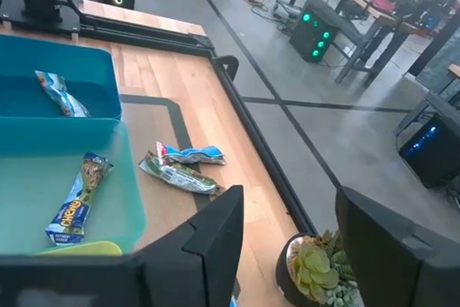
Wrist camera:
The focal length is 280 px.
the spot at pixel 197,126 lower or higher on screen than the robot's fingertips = higher
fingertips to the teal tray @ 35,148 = 16.5 inches
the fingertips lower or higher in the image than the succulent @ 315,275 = higher
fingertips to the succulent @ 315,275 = 11.0 inches
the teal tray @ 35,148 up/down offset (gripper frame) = down: 2.8 inches
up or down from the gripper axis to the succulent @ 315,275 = down
